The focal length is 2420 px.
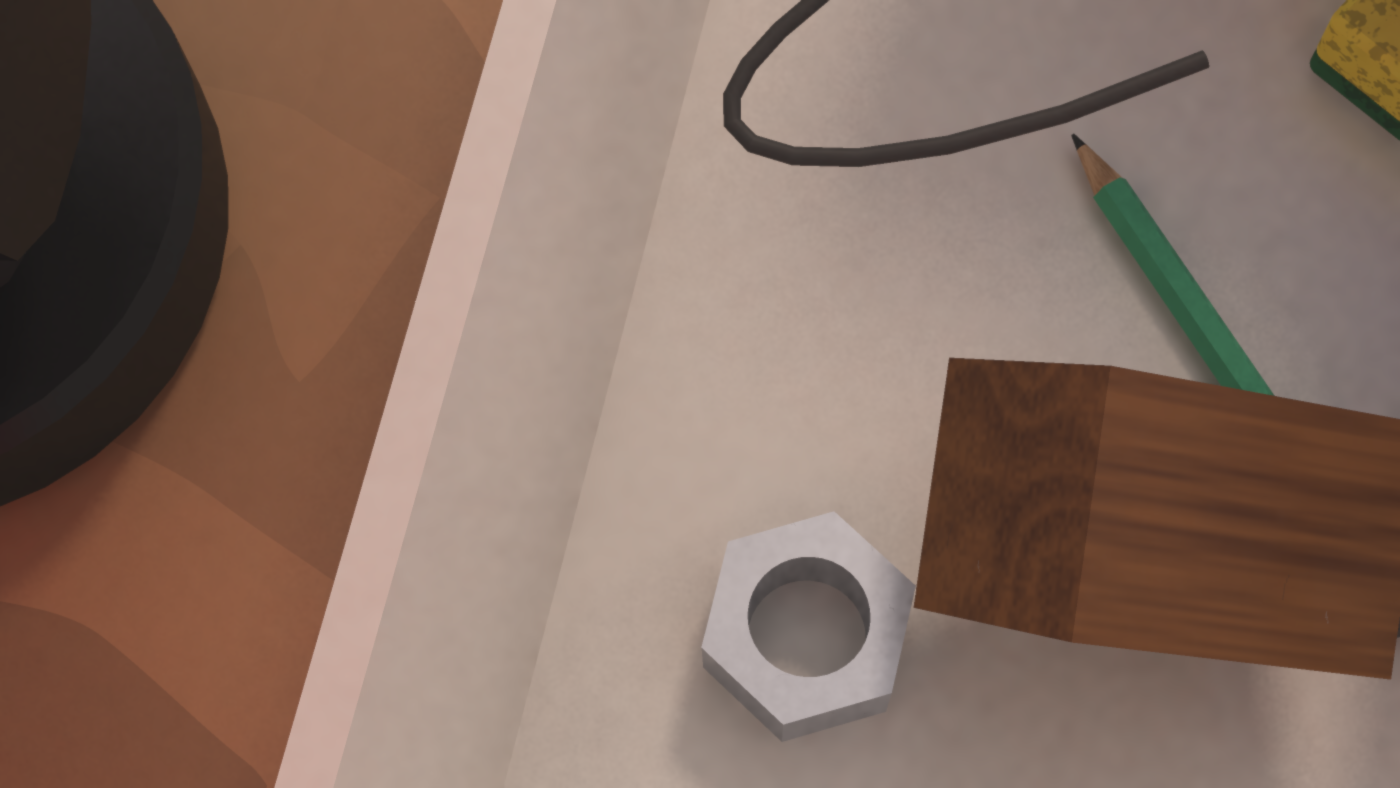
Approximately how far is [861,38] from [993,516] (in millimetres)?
142

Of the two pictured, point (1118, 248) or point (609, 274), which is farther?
point (1118, 248)

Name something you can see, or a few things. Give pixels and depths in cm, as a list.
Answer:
- block (1164, 516): 42.6 cm

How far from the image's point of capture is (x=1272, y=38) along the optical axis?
0.538 m

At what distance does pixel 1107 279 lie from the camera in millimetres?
522

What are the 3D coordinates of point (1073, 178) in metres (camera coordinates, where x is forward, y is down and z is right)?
(0.529, -0.047, 0.082)

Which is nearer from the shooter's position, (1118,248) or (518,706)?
(518,706)

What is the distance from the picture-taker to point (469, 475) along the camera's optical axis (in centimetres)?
37.4

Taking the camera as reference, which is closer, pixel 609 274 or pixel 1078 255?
pixel 609 274

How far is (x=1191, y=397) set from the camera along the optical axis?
1.402ft

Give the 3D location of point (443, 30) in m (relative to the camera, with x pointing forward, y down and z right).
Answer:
(0.546, -0.082, -0.058)

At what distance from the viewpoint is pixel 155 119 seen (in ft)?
1.648

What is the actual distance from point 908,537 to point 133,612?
163 millimetres

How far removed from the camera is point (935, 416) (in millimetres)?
513

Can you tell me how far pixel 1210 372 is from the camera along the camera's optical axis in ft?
1.688

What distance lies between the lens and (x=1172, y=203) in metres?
0.527

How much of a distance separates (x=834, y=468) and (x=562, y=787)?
0.287 ft

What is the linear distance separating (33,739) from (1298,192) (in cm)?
29.3
